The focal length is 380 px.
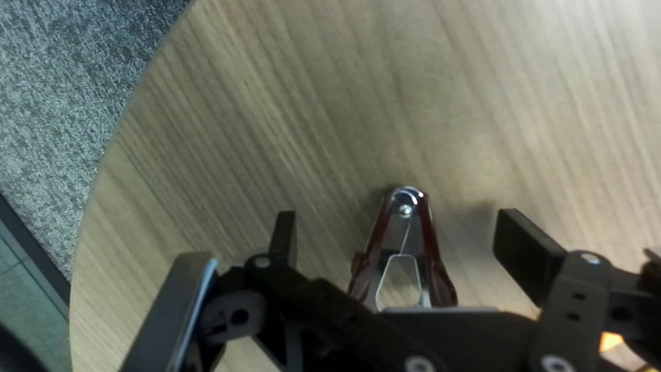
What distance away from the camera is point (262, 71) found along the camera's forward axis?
0.166m

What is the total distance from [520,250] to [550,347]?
0.242 ft

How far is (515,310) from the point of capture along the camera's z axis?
0.620 feet

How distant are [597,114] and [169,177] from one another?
0.641ft

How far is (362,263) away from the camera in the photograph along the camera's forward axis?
0.183 metres

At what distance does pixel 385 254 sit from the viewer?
182 millimetres

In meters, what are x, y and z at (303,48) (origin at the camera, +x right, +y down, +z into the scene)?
(-0.012, -0.058, 0.159)

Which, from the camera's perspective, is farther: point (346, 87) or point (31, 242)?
point (31, 242)

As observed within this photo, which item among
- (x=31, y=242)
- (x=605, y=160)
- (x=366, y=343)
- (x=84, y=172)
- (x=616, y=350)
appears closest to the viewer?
(x=366, y=343)

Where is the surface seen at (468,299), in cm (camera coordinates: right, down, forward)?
(6.8, 5.7, 19.1)

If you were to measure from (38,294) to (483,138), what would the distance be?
1.579 metres

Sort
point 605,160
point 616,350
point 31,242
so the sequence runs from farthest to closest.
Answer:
point 31,242 → point 616,350 → point 605,160

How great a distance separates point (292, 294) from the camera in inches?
3.67

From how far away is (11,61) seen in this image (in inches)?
38.93

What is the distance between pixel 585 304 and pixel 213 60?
16.1 centimetres

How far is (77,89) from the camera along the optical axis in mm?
989

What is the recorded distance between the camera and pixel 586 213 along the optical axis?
0.164 metres

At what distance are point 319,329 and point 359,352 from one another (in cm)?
1.3

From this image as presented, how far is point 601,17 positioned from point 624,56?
17mm

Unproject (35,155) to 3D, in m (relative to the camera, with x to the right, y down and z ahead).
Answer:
(-0.859, -0.092, 1.097)

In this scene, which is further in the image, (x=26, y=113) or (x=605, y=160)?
(x=26, y=113)

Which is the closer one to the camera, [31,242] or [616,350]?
[616,350]

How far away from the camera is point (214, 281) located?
11.0 cm
